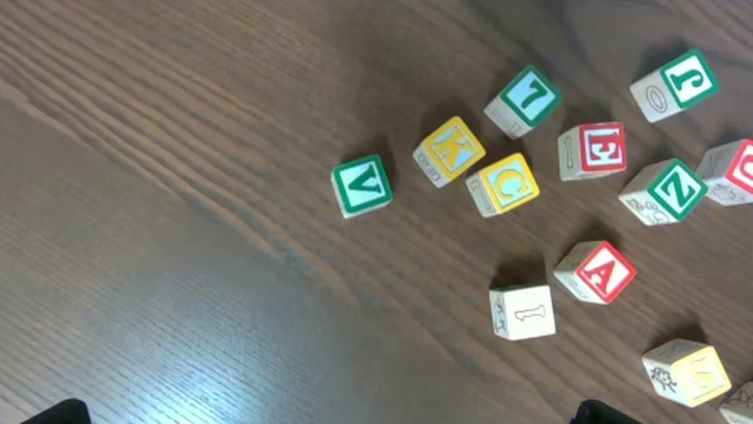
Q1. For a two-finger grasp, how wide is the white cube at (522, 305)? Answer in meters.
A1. 0.035 m

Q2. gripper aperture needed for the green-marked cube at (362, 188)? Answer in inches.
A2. 1.3 in

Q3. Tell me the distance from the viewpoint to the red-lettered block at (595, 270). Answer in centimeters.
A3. 30.5 cm

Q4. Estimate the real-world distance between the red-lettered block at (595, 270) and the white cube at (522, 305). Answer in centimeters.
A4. 5.1 cm

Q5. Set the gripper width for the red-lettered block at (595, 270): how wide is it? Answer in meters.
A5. 0.037 m

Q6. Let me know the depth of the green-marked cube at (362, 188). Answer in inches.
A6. 11.9 in

